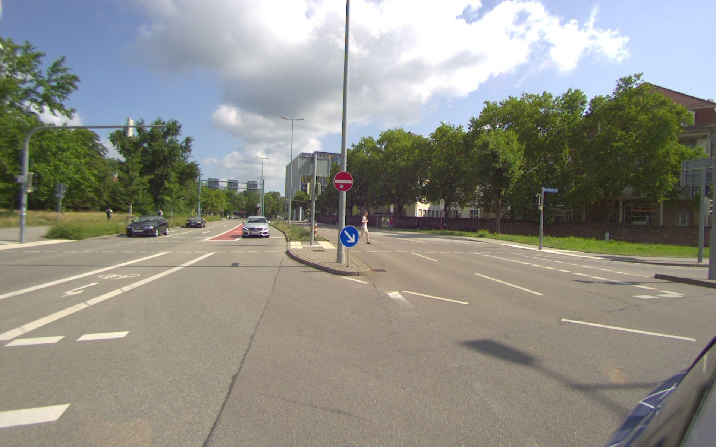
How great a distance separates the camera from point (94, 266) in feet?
35.0

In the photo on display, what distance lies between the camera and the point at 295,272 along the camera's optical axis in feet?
32.9

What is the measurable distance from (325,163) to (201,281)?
1201 centimetres

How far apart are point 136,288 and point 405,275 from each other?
20.1ft

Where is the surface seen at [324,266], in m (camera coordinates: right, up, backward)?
(-0.80, -1.30, -10.56)

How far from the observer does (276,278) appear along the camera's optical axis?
8.96 meters

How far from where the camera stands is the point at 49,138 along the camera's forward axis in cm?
2915

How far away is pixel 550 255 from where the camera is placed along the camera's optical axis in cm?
1699

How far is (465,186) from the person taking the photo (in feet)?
171

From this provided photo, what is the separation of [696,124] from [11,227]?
7389 cm

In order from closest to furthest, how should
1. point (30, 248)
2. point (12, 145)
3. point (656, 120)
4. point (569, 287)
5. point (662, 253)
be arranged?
point (569, 287)
point (30, 248)
point (662, 253)
point (12, 145)
point (656, 120)

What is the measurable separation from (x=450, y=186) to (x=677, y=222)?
101 ft

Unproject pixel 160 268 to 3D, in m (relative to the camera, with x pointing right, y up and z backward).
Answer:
(-5.45, -1.34, -10.48)

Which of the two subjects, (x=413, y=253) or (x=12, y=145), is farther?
(x=12, y=145)

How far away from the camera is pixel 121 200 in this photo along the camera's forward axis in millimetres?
58228

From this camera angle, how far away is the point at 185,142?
73.4m

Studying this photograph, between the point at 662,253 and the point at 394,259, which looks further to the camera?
the point at 662,253

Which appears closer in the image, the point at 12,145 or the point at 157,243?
the point at 157,243

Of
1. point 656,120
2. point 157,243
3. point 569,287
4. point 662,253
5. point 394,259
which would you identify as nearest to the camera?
point 569,287

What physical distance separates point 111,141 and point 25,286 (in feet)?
231

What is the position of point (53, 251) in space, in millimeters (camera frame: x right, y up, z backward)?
(-11652, -1214, -14393)

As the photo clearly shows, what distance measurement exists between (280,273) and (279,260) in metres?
2.84

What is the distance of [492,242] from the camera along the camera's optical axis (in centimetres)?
2433
